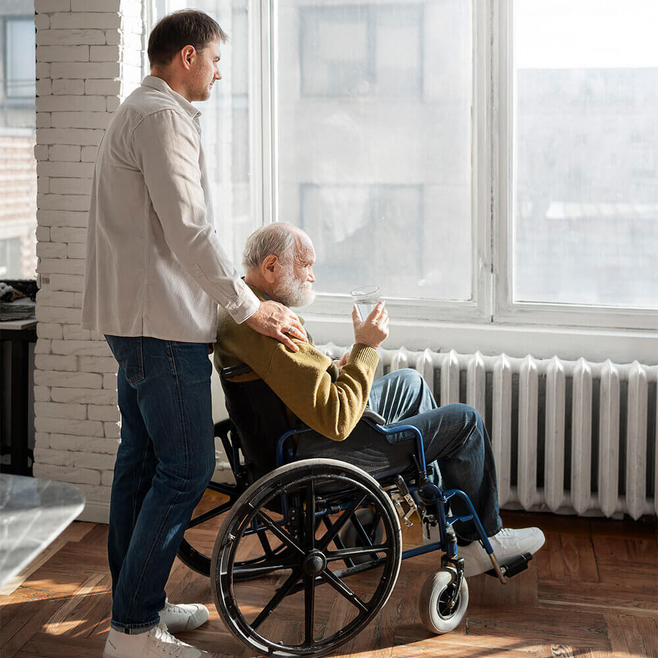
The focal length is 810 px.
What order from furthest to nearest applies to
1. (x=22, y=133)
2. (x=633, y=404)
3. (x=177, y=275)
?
(x=22, y=133)
(x=633, y=404)
(x=177, y=275)

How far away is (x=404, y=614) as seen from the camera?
2.27 m

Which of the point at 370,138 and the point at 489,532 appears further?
the point at 370,138

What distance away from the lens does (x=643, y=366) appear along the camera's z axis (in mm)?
2754

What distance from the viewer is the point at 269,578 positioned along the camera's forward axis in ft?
8.14

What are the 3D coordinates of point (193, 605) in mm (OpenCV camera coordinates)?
(-376, 765, 2227)

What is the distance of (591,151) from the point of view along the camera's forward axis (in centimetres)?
283

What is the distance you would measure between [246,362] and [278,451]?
222 mm

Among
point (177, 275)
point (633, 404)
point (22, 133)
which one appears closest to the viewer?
point (177, 275)

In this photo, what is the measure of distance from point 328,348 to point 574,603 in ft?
3.93

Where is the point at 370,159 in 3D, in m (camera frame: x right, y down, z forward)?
(0.16, -0.64, 3.02)

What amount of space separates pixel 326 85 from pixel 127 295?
1.51 meters

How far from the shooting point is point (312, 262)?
6.94 feet

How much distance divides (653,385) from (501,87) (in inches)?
46.8

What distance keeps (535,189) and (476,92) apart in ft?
1.33

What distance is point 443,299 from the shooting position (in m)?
3.07

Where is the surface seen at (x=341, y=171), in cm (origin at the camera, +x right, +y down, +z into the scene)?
(5, -60, 307)

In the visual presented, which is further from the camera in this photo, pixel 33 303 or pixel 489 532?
pixel 33 303

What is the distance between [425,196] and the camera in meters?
3.00

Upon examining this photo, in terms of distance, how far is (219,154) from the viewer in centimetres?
304

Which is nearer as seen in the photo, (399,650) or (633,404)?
(399,650)

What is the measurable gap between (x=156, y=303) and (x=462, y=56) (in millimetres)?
1643

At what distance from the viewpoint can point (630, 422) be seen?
108 inches
